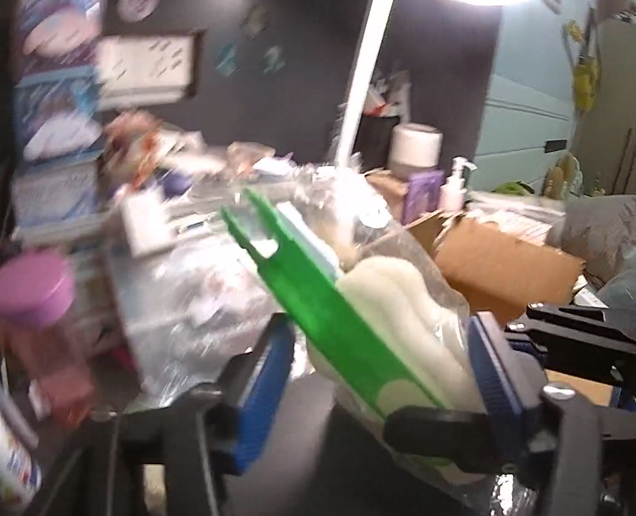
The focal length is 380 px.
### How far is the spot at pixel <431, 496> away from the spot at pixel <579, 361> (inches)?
Just about 8.4 inches.

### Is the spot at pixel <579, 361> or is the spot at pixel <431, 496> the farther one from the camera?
The more distant is the spot at pixel <431, 496>.

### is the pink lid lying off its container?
no, it's on it

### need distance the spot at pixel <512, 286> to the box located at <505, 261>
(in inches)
1.1 inches

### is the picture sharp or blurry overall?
blurry

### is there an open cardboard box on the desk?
yes, there is

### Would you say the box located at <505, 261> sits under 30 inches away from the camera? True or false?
True.

